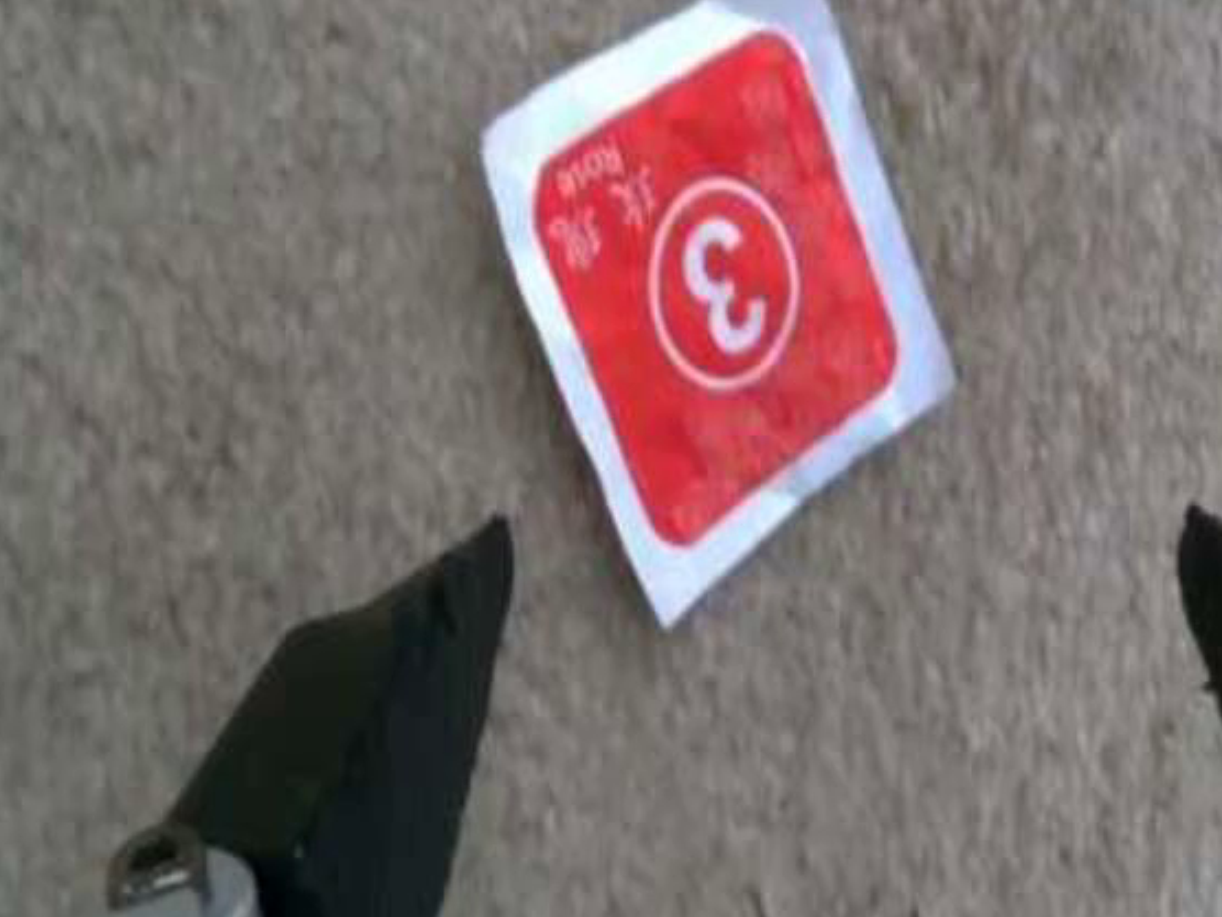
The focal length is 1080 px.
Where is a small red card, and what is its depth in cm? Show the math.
Location: (697, 223)
Edges: (582, 343), (860, 235)
Apparent size = √((860 − 582)² + (343 − 235)²) = 298 px
Actual size ≈ 4.4 cm
Depth = focal length × actual size ÷ apparent size = 1080 × 4.4 ÷ 298 = 15.9 cm
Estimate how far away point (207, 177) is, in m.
0.131
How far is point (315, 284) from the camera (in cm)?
13.6
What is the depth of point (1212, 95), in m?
0.189
